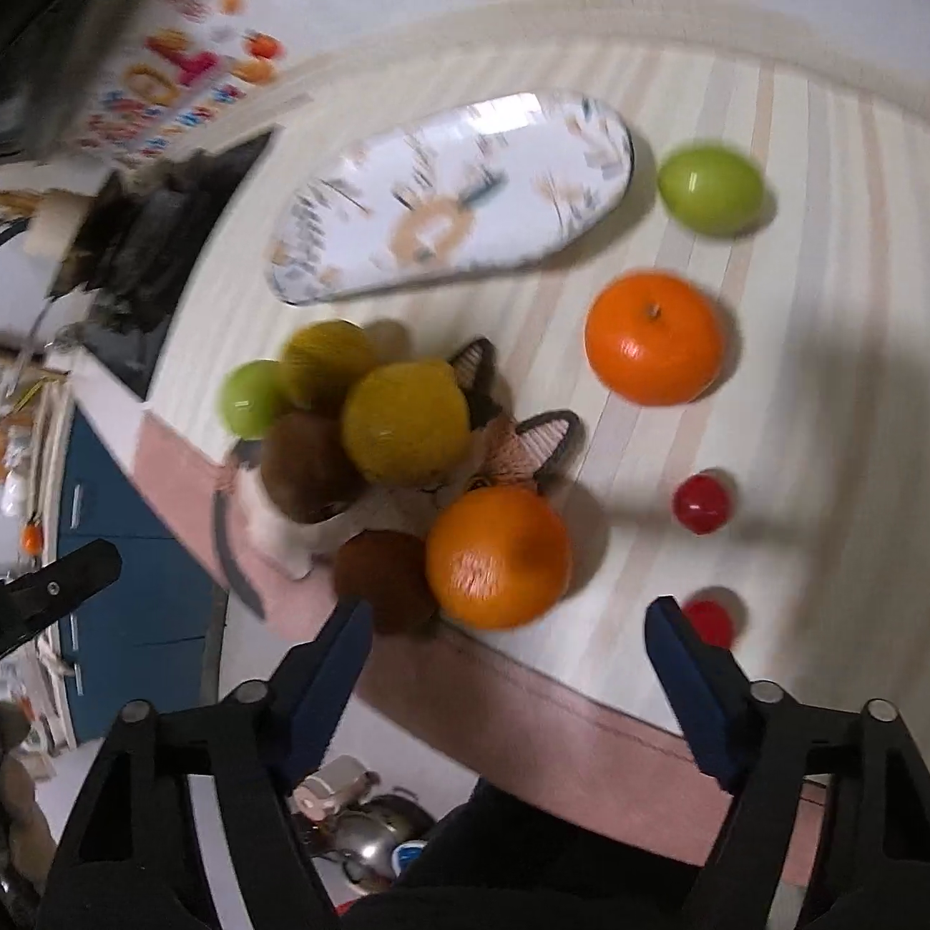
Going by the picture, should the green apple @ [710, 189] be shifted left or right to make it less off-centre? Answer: Left
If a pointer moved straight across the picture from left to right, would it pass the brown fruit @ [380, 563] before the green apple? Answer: Yes
